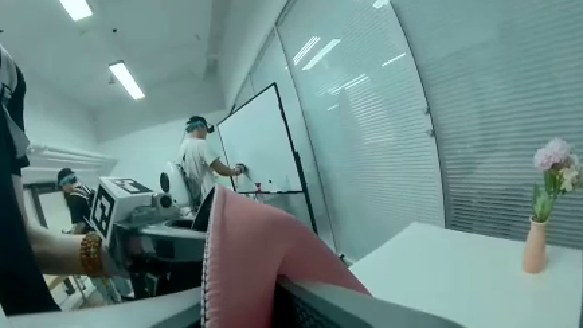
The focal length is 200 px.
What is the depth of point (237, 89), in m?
3.408
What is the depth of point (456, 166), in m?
0.740
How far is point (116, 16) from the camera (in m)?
1.827
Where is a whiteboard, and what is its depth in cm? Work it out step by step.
Location: (254, 133)
Opposite edges: (246, 103), (268, 190)
Size in the image = sqrt((268 - 246)^2 + (190 - 103)^2) = 90 px
Actual size: about 89.7 cm
Distance from the camera = focal length * actual size / size in the image = 200 * 89.7 / 90 = 199.3 cm
